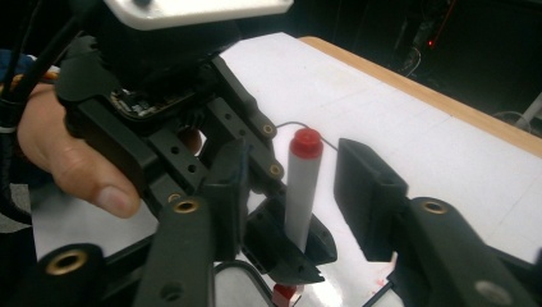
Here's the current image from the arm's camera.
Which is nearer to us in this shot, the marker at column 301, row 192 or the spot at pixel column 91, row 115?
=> the marker at column 301, row 192
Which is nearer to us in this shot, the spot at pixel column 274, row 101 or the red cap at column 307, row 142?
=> the red cap at column 307, row 142
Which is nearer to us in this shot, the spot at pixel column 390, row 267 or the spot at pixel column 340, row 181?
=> the spot at pixel column 340, row 181
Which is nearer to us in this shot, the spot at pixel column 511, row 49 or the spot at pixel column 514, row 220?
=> the spot at pixel column 514, row 220
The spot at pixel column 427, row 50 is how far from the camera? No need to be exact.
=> about 1.65 meters
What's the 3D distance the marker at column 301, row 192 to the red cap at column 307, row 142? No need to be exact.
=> about 0.02 meters
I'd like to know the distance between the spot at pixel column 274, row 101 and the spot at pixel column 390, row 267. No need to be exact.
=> about 0.26 meters
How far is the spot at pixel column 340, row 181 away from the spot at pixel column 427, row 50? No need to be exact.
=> about 1.91 meters
